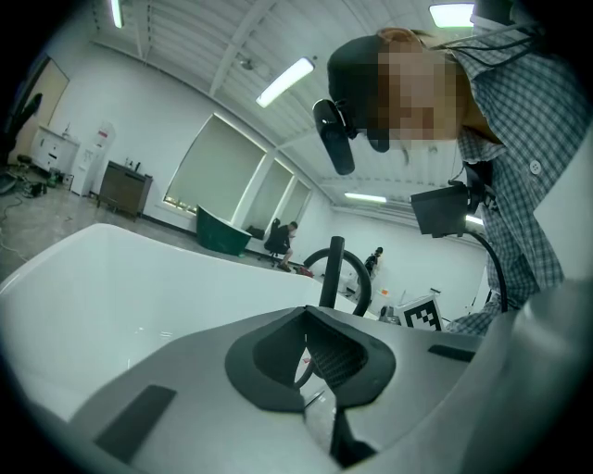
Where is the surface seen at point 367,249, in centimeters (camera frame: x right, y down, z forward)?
(223.1, 43.0, 434.3)

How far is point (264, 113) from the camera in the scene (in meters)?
2.421

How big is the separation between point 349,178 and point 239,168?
9.856 feet

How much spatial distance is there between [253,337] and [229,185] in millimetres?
3705

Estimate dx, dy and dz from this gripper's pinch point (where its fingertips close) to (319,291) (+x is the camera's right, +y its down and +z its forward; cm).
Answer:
(18.0, 48.2, 119.3)

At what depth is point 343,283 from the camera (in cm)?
411.1

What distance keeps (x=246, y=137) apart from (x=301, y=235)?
3375 millimetres

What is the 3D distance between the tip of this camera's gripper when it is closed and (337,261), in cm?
16.2

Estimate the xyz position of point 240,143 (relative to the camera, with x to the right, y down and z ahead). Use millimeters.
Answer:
(-1486, -2321, 2955)

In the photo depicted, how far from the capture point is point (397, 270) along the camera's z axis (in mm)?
3581

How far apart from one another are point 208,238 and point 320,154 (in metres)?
3.235

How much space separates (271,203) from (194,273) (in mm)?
3577

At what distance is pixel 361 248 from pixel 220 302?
454.9 cm

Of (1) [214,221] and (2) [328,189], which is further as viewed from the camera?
(2) [328,189]

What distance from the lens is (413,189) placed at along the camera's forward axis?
2.516 metres

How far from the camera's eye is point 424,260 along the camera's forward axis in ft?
10.319

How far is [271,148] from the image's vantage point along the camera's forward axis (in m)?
3.421

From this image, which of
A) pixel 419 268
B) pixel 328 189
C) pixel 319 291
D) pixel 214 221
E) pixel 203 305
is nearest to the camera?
pixel 203 305

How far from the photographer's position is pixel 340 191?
4496 mm

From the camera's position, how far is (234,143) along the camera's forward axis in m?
2.877

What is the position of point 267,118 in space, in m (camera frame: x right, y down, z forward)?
(-0.736, -2.683, 2.546)

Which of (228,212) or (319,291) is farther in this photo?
(228,212)

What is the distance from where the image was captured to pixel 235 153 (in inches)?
116.99

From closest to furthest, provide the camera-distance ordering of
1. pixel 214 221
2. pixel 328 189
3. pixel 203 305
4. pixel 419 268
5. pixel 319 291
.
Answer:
pixel 203 305
pixel 319 291
pixel 214 221
pixel 419 268
pixel 328 189

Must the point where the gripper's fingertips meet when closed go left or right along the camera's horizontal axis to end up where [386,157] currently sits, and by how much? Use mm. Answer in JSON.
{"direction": "right", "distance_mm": 1761}

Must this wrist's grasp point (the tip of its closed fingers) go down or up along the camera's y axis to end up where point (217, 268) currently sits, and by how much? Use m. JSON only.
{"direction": "down", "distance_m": 0.121}
